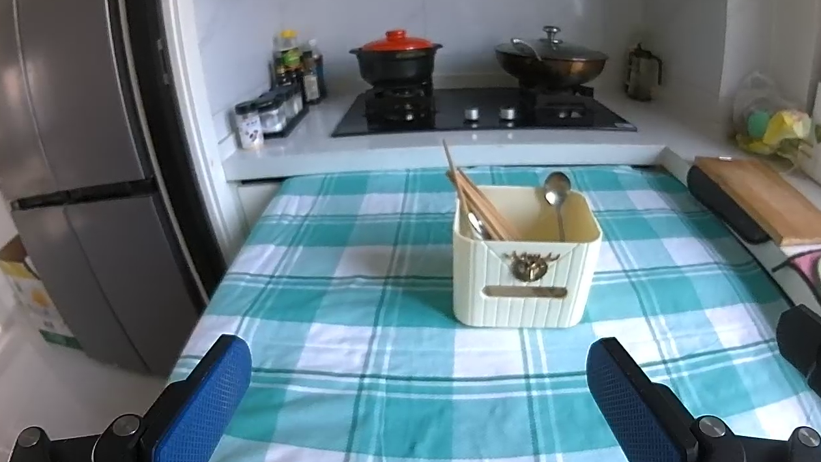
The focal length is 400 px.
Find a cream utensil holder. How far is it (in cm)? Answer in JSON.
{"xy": [533, 283], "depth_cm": 42.4}
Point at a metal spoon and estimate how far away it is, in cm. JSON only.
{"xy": [555, 189], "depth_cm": 48.8}
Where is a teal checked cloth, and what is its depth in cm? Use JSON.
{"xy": [395, 447], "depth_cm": 34.0}
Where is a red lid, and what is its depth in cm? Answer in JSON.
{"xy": [395, 42], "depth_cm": 97.7}
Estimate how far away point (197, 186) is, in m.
0.810
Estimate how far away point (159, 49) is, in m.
0.639
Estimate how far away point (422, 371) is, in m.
0.420
